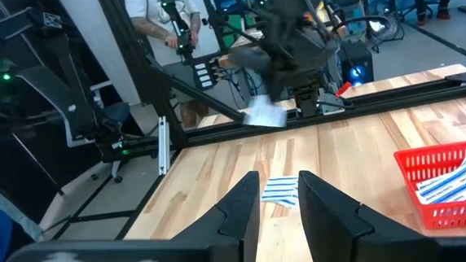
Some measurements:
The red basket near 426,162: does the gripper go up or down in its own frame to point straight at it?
It's down in the gripper's frame.
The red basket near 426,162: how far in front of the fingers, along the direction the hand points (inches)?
About 10.3 inches, forward only.
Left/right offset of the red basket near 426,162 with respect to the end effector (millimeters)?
241 millimeters to the right.
